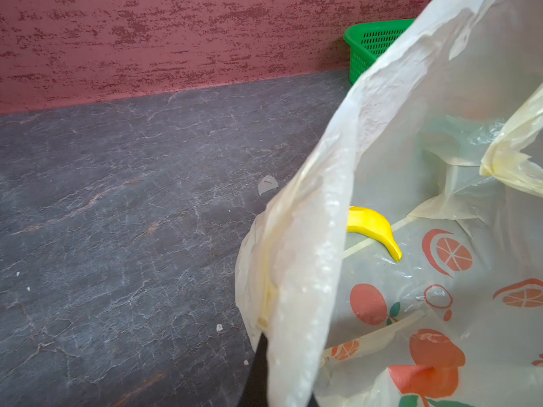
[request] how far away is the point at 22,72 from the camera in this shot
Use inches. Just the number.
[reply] 18
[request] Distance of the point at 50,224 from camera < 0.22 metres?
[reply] no
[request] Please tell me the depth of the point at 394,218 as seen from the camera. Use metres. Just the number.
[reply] 0.29
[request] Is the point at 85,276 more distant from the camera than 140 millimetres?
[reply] yes
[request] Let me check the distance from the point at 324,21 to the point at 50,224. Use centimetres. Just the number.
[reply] 65
